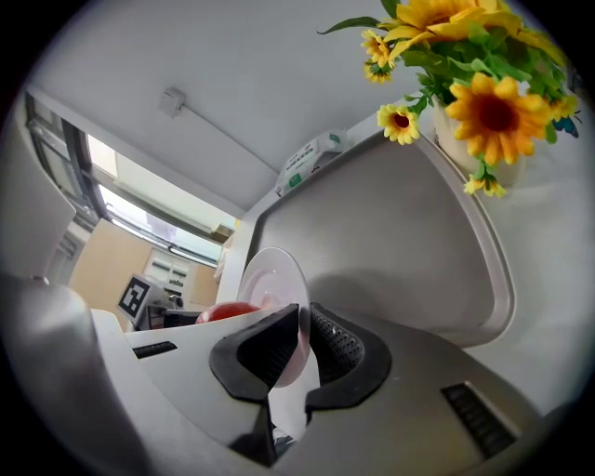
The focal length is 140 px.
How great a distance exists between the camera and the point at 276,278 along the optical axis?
141 millimetres

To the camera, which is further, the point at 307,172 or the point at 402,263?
the point at 307,172

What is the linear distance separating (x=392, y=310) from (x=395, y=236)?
71 millimetres

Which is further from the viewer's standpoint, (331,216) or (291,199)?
(291,199)

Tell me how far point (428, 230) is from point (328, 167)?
0.190 meters

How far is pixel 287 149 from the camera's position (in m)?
0.458

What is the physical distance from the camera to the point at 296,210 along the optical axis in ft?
0.915

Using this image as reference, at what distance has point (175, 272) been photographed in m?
1.129

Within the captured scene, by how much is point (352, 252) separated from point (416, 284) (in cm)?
7.6

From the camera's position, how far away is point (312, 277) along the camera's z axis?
0.187 m

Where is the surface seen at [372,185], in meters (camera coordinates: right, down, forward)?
(0.092, -0.070, 0.170)

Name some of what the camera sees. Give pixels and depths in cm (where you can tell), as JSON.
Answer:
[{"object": "plate", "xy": [274, 280], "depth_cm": 14.3}, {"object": "apple", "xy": [226, 311]}]

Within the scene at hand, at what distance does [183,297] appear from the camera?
1.028 metres

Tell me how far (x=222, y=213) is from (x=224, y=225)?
0.355 meters

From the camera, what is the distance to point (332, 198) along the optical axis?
0.709 feet

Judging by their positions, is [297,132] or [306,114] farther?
[297,132]

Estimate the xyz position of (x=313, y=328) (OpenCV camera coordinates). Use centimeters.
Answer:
(0.8, 6.9, 9.6)

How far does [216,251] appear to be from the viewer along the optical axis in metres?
1.769
